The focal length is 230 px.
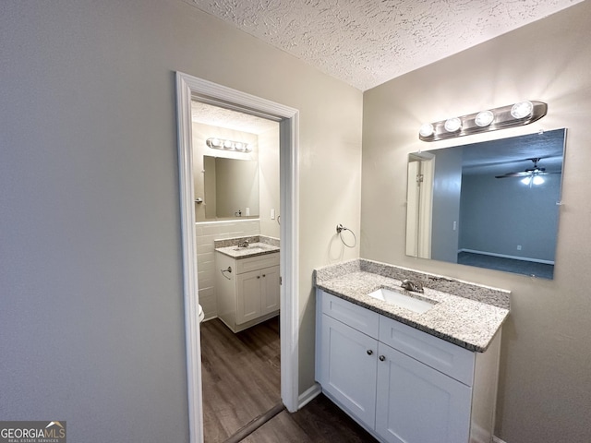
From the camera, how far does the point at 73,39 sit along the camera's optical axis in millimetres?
867

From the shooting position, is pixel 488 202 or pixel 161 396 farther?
pixel 488 202

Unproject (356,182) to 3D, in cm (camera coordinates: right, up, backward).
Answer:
(52, 33, -200)

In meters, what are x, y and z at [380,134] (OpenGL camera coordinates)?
(0.68, 0.70, -1.88)

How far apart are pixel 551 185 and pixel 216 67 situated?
5.99 ft

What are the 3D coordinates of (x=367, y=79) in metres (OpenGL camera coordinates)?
(0.54, 1.08, -1.79)

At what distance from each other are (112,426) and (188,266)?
0.73 metres

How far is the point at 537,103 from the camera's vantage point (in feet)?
3.96

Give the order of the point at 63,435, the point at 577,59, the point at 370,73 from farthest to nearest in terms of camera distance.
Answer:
the point at 370,73, the point at 577,59, the point at 63,435

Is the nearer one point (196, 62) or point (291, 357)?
point (196, 62)

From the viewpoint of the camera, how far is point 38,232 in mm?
841

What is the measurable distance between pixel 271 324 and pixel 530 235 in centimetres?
255

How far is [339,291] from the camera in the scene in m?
1.60

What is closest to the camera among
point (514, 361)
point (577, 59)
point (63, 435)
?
point (63, 435)

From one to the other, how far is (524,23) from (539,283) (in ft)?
4.48

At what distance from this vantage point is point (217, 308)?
299 centimetres

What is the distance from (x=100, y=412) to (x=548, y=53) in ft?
8.74

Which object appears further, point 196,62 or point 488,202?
point 488,202

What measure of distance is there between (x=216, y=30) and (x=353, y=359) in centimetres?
206

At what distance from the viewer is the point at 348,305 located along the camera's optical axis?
1545 millimetres

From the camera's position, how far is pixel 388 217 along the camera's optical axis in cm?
188

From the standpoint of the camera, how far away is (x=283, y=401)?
1.75 meters

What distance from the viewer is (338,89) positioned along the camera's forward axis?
5.88ft
